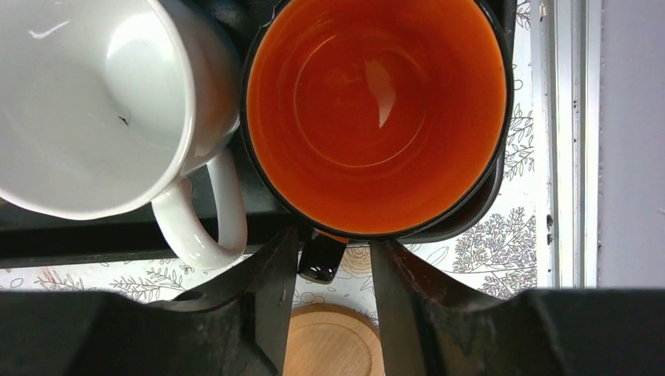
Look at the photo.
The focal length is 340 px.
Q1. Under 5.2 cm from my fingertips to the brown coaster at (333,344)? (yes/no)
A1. no

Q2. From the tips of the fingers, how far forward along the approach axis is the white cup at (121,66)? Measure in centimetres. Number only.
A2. 8.4

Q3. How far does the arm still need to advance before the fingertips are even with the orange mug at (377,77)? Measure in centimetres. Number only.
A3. 6.5

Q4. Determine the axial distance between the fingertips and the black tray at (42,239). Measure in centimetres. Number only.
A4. 2.6

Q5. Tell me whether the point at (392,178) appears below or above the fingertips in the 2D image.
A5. above

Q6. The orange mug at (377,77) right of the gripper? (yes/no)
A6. yes

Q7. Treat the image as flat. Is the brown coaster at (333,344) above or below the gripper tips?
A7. below

